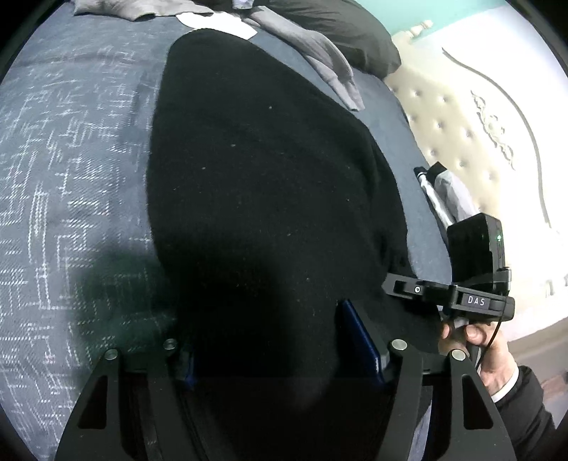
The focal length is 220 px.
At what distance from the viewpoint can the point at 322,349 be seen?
0.099 m

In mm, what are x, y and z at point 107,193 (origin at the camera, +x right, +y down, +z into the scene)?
(-82, -22, 74)

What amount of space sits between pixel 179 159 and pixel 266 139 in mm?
56

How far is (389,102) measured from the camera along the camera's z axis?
718mm

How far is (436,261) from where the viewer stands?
1.261 ft

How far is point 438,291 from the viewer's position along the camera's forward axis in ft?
0.461

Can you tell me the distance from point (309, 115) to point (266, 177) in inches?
3.18

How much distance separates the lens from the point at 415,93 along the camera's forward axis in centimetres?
70.9

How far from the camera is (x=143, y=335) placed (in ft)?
0.256

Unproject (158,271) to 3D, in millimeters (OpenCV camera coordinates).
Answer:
(-58, 14, 87)

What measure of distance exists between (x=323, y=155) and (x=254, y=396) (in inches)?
6.13

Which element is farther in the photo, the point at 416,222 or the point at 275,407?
the point at 416,222

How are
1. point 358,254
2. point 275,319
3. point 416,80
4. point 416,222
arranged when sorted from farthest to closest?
1. point 416,80
2. point 416,222
3. point 358,254
4. point 275,319

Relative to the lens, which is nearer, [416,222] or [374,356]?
[374,356]

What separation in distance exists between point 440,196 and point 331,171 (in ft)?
1.688

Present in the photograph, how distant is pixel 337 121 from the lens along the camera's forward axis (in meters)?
0.164

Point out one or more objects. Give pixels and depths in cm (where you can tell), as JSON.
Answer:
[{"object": "cream padded headboard", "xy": [462, 135]}, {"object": "bed", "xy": [71, 149]}, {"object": "black garment", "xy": [263, 170], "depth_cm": 11.7}, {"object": "dark pillow", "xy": [355, 35]}]

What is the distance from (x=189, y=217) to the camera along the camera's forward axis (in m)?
0.091
